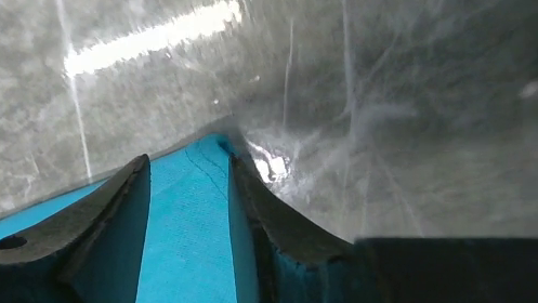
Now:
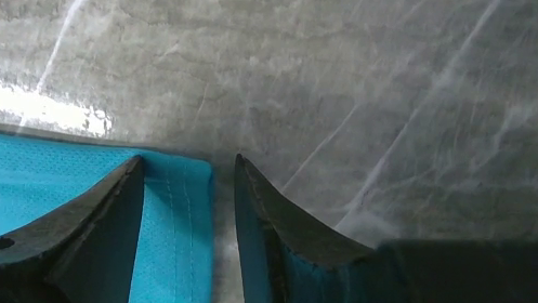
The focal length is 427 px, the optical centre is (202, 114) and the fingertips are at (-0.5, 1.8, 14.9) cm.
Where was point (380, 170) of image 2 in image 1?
[351, 62]
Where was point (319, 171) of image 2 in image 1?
[301, 93]
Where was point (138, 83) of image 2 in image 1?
[135, 102]
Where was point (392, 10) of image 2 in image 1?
out of view
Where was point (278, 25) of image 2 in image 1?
[194, 1]
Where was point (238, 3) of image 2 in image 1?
[159, 5]
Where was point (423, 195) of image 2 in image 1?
[408, 62]
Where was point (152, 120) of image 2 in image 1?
[160, 124]
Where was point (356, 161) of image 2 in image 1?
[326, 67]
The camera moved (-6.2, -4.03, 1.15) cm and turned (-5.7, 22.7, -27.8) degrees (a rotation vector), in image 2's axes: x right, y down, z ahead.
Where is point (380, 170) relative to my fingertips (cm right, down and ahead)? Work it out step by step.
Same point in image 1: (351, 62)
Lens distortion: small
Without the rotation = (351, 62) rotated by (5.7, -22.7, 27.8) degrees = (199, 57)
Parallax in x = 199 - 380 = -181 px
Pixels from centre = 199 - 202 = -3 px
Depth = (focal length * move right - pixels from centre * move ahead) / parallax = (427 * (-6.2) - (-3) * 1.15) / (-181) = (-2647.4 - (-3.45)) / (-181) = -2643.95 / (-181) = 14.6 cm
Right of the camera = (x - centre x) * depth / focal length = (380 - 202) * 14.6 / 427 = 6.1 cm
Down from the camera = (y - centre y) * depth / focal length = (170 - 114) * 14.6 / 427 = 1.9 cm
Offset = (right, down, depth) - fingertips = (6.1, 1.9, 14.6) - (-0.5, 1.8, 14.9) = (6.6, 0.1, -0.3) cm
If I closed now, would that point be between the fingertips? no
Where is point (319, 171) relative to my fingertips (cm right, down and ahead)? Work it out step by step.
Same point in image 1: (301, 93)
Lens distortion: small
Without the rotation = (301, 93) rotated by (5.7, -22.7, 27.8) degrees = (145, 60)
Parallax in x = 145 - 319 = -174 px
Pixels from centre = 145 - 202 = -57 px
Depth = (focal length * move right - pixels from centre * move ahead) / parallax = (427 * (-6.2) - (-57) * 1.15) / (-174) = (-2647.4 - (-65.55)) / (-174) = -2581.85 / (-174) = 14.8 cm
Right of the camera = (x - centre x) * depth / focal length = (319 - 202) * 14.8 / 427 = 4.1 cm
Down from the camera = (y - centre y) * depth / focal length = (171 - 114) * 14.8 / 427 = 2.0 cm
Offset = (right, down, depth) - fingertips = (4.1, 2.0, 14.8) - (-0.5, 1.8, 14.9) = (4.6, 0.2, -0.1) cm
If I closed now, would that point be between the fingertips? maybe
